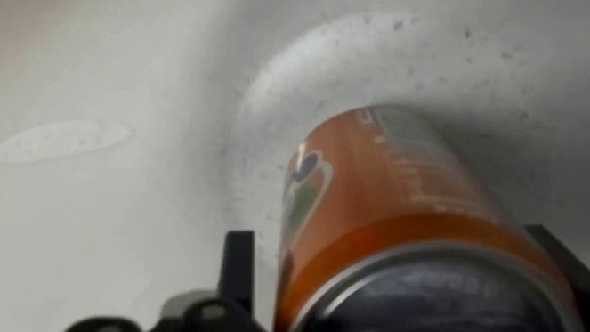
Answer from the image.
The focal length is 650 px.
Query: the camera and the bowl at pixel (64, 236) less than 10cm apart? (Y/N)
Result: N.
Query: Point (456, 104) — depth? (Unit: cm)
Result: 21cm.
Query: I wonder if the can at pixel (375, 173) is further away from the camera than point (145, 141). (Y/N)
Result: N.
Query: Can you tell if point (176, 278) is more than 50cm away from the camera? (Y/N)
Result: N.
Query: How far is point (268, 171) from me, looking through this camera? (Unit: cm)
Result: 22cm.
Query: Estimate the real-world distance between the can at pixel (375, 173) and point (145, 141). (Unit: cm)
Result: 9cm.
